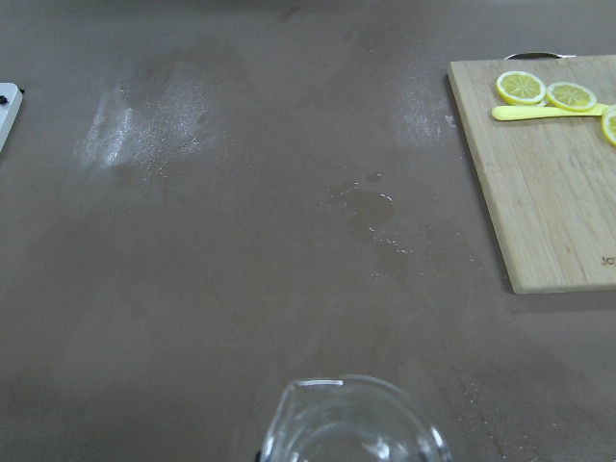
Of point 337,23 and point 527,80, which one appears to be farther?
point 337,23

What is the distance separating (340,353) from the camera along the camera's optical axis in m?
0.40

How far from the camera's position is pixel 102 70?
0.62m

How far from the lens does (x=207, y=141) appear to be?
21.57 inches

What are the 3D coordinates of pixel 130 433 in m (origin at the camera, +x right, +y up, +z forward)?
(-0.150, -0.171, 0.372)

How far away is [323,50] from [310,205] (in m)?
0.27

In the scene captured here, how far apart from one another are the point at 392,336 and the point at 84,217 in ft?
1.16

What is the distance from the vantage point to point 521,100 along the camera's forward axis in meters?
0.54

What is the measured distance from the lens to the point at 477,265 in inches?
17.65

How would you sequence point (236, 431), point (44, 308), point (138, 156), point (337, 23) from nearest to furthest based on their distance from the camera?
point (236, 431) < point (44, 308) < point (138, 156) < point (337, 23)

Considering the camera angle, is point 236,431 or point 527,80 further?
point 527,80

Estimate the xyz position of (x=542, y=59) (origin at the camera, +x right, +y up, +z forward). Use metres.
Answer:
(0.322, 0.236, 0.613)

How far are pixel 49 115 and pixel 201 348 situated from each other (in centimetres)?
38.9

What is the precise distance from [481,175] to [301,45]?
0.33 m

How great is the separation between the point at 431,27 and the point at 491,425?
0.55 m

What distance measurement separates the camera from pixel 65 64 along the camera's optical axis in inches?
24.86

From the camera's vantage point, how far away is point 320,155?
0.53m

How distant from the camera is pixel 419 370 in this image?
394mm

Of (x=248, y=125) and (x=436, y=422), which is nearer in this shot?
(x=436, y=422)

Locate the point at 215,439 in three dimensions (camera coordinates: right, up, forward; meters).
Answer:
(-0.078, -0.174, 0.368)

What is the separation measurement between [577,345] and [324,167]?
0.31 m

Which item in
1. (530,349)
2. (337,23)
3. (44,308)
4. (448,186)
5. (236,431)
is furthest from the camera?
(337,23)

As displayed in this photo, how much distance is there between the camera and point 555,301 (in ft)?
1.40
